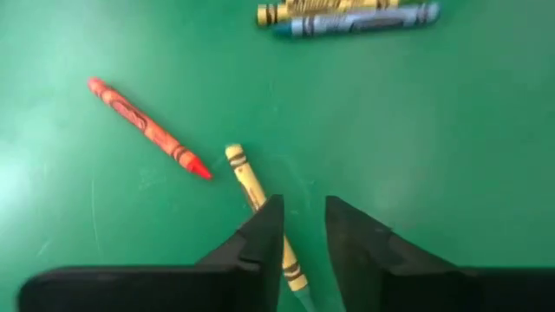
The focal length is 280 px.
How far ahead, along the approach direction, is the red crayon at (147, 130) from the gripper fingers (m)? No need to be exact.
0.05 m
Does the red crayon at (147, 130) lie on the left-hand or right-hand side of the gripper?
left
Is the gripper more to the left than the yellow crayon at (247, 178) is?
no
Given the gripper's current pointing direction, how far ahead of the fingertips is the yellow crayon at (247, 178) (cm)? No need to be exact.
3 cm
